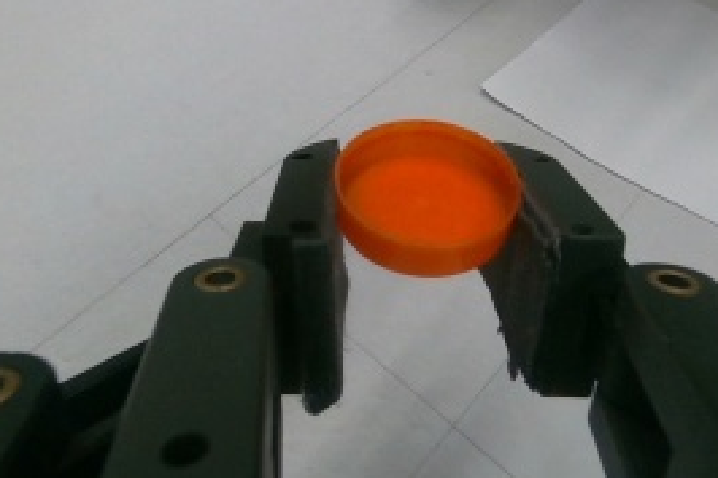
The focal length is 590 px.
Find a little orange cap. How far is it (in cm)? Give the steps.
Location: (427, 211)
Edge pixels: (338, 198), (522, 198)
Size in pixels = 522 - 338 = 184 px
Real size ≈ 2.6 cm
Depth = focal length · real size / size in pixels = 590 · 2.6 / 184 = 8.3 cm
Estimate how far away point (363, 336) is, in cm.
15.6
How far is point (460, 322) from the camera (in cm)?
15.9
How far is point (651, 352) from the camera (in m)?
0.065
